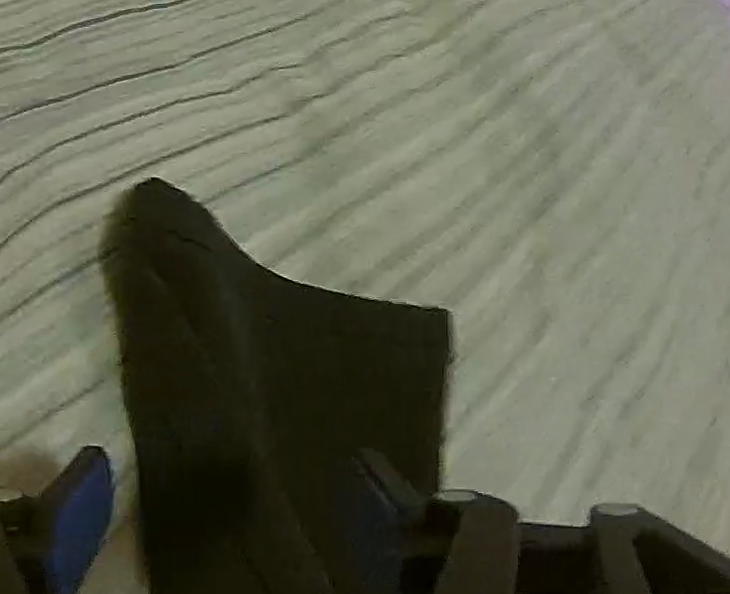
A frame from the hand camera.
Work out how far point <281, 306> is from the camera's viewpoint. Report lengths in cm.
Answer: 22.6
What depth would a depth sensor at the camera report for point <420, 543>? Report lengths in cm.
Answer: 10.2
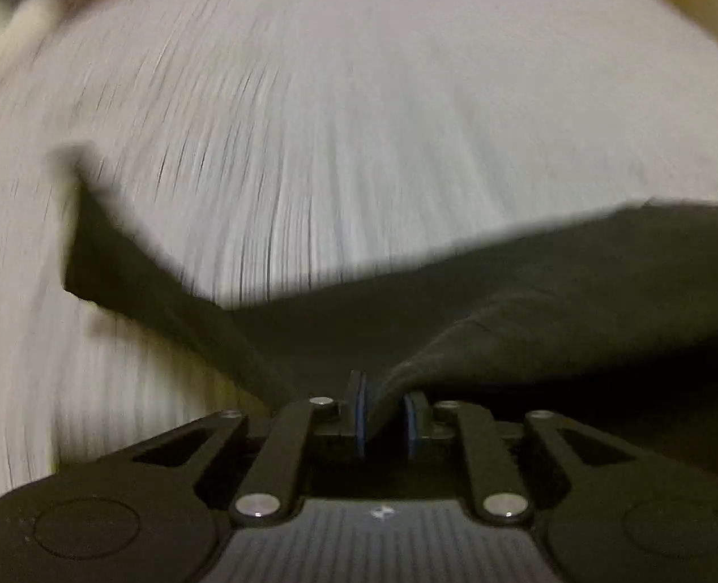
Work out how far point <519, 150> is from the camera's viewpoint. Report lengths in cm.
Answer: 38.6
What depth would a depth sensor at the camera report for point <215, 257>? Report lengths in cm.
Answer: 30.6
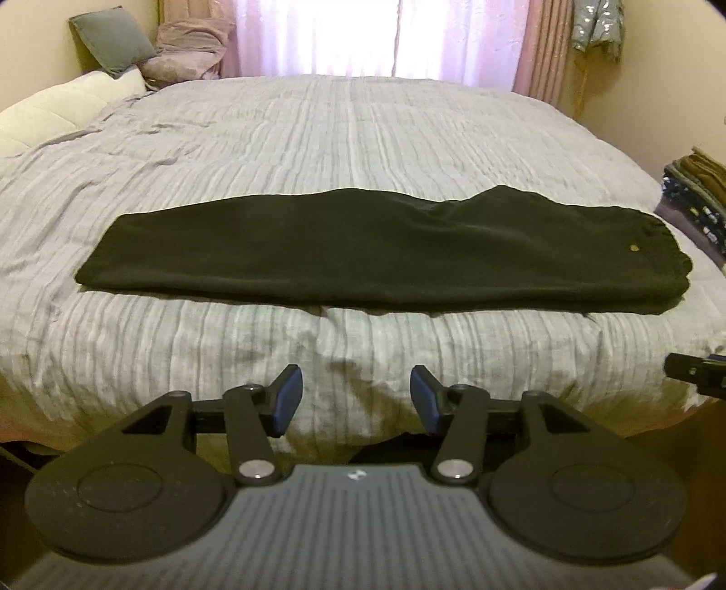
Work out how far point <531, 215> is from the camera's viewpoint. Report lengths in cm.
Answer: 42.4
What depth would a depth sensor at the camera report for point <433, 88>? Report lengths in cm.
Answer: 120.6
